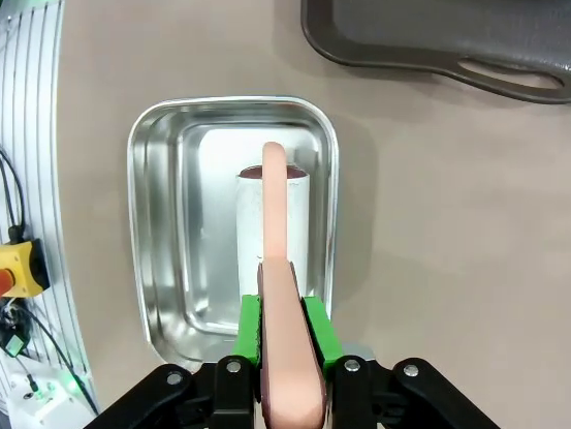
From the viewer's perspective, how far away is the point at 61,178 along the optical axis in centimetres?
29.3

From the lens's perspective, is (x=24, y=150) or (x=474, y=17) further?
(x=24, y=150)

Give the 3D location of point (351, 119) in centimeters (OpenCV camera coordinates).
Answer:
(4.5, -6.5, 24.9)

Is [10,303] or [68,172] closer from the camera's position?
[68,172]

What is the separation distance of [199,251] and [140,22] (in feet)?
0.623

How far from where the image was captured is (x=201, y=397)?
0.093 metres

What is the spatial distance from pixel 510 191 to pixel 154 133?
0.252 m

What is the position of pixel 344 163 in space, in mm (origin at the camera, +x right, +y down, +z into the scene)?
(41, -35, 256)

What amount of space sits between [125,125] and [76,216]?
95mm

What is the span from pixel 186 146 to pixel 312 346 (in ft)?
0.636

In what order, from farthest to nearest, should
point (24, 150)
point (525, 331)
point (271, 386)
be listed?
point (24, 150), point (525, 331), point (271, 386)

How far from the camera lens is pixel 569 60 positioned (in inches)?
8.19

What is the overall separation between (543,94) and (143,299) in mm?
296

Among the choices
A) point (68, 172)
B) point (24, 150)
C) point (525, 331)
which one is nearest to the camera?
point (525, 331)

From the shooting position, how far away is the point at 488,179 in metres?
0.240

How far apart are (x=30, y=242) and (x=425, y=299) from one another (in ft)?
1.721

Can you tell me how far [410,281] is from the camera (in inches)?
10.38

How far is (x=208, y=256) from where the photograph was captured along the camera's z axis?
0.927ft

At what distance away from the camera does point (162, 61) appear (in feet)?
0.853

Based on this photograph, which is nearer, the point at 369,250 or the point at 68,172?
the point at 369,250

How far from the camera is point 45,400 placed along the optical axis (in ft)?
1.618

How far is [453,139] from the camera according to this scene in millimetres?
240

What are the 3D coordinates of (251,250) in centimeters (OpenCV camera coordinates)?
(-1.9, 2.0, 20.2)
